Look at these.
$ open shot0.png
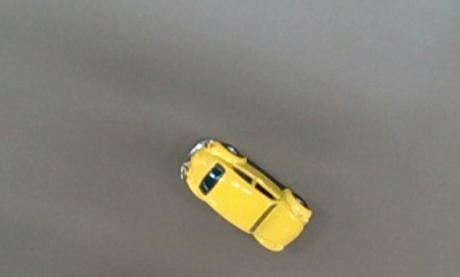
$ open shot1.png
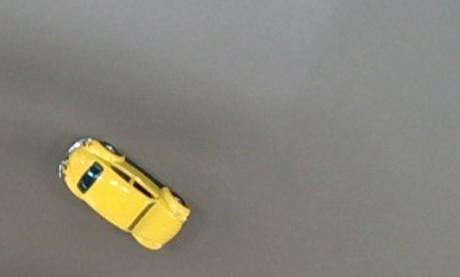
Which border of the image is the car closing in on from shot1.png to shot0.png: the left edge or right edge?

right edge

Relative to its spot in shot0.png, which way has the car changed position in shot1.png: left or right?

left

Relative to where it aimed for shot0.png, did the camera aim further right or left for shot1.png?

right

